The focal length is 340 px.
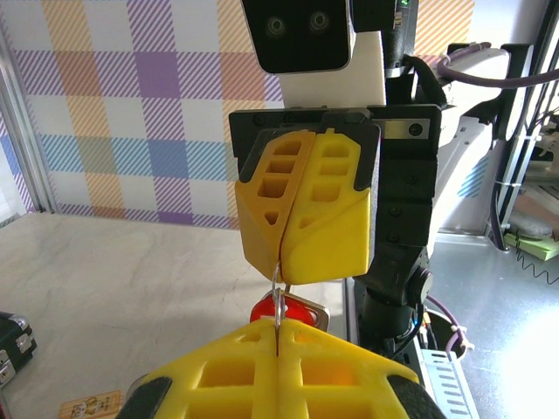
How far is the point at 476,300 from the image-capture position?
523mm

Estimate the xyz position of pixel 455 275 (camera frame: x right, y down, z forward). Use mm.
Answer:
(308, 110, 580)

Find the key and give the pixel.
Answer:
[296, 307]

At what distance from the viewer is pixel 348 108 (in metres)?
0.16

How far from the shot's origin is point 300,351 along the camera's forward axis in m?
0.07

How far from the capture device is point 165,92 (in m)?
0.70

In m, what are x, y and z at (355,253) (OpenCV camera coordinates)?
(0.027, 0.014, 0.114)

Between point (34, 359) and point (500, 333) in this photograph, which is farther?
point (500, 333)

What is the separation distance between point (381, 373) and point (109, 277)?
0.59m

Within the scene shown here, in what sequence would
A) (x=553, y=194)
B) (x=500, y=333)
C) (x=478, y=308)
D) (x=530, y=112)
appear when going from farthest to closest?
(x=553, y=194) > (x=530, y=112) > (x=478, y=308) > (x=500, y=333)

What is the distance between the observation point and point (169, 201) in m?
0.81

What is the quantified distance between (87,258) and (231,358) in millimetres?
639

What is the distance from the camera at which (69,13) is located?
662 mm

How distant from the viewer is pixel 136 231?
2.322 feet

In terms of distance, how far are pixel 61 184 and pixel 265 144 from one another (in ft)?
2.85

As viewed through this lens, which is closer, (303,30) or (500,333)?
(303,30)

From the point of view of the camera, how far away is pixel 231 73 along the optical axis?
0.67 meters

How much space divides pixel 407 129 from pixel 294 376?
5.09 inches
